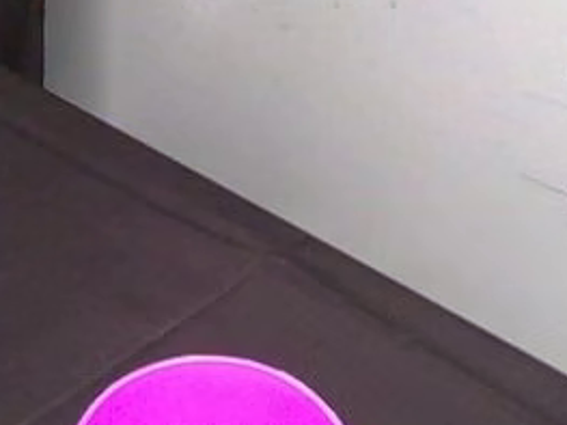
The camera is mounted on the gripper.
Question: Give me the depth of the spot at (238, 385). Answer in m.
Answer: 0.173

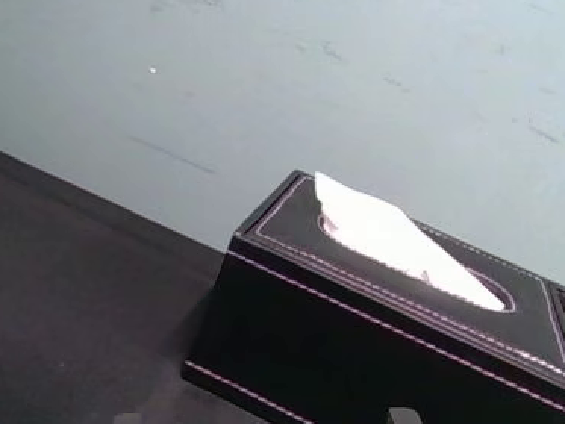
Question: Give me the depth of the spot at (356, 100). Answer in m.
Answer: 0.651

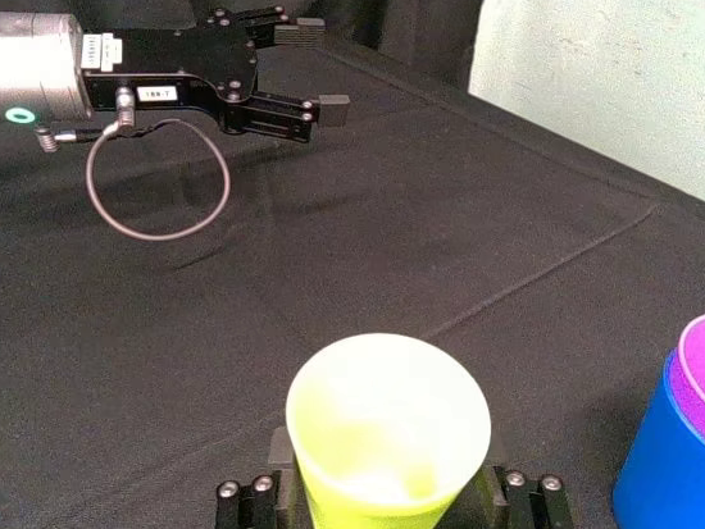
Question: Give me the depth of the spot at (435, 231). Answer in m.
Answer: 0.376

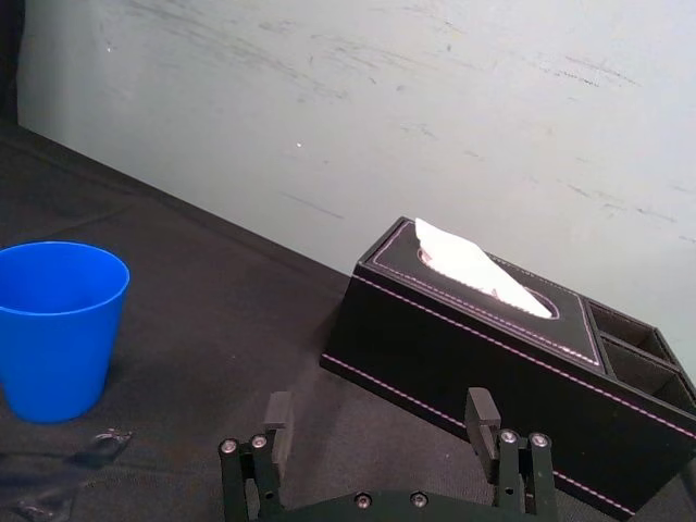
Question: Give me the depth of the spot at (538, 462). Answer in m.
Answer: 0.142

